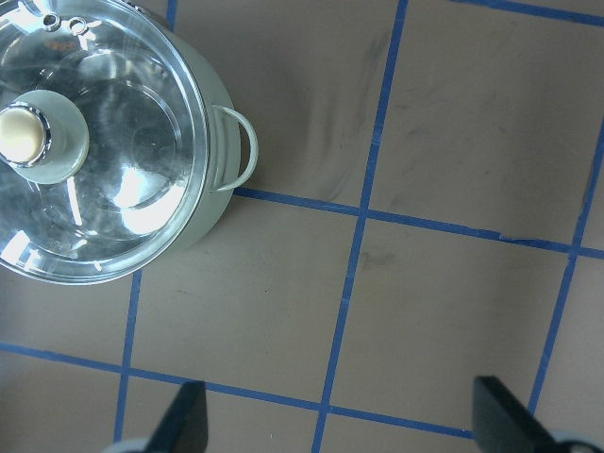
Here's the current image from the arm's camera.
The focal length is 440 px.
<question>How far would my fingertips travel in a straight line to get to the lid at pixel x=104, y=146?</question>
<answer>roughly 11.7in</answer>
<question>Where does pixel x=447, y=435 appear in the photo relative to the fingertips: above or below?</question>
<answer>below</answer>
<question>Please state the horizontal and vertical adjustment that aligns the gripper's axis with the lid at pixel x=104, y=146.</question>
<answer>7.0in to the left, 4.2in up</answer>
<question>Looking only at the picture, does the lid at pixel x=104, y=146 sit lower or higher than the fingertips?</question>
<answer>higher</answer>
